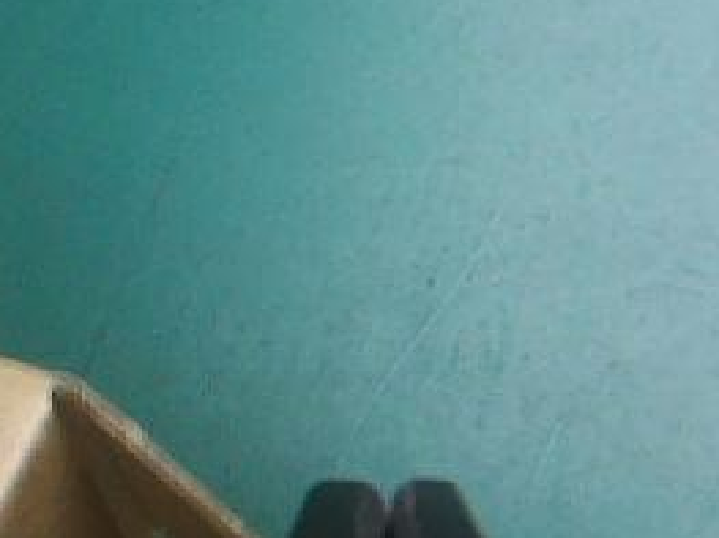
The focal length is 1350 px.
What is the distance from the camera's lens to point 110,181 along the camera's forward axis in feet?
1.232

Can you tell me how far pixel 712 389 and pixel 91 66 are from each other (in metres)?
0.192

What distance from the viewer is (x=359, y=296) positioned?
0.358 metres

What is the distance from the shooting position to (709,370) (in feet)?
1.114

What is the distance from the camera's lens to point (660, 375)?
0.341 m

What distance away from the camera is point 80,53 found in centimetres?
38.5

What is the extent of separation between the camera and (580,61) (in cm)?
36.2

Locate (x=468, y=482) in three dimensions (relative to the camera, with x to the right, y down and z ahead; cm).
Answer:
(2.8, 5.4, 34.3)

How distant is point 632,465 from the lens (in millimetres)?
338

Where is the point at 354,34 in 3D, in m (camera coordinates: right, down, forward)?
(-0.002, -0.066, 0.374)

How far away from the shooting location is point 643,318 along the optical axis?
0.345 metres

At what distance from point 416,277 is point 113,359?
0.085 meters

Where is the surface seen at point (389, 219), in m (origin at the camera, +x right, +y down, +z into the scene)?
(0.008, -0.013, 0.361)

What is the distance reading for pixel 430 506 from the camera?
113 mm

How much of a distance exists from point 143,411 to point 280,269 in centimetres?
5.2

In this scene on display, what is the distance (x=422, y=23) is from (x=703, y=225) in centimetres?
9.4
